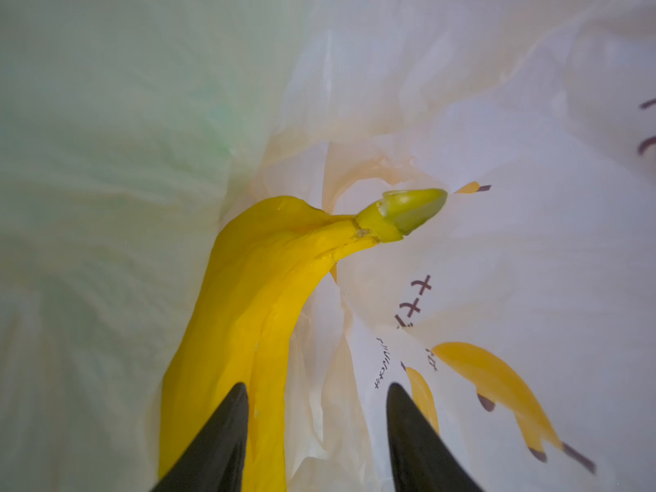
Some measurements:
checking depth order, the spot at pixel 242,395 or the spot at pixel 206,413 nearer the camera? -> The spot at pixel 242,395.
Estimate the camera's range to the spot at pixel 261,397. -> 6.2 inches.
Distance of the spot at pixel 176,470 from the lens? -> 2.4 inches.
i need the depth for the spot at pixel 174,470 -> 2.3 inches.
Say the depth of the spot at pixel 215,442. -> 2.6 inches.
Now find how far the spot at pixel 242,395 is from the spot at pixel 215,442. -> 0.8 inches.
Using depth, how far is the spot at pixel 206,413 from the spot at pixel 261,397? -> 1.1 inches.
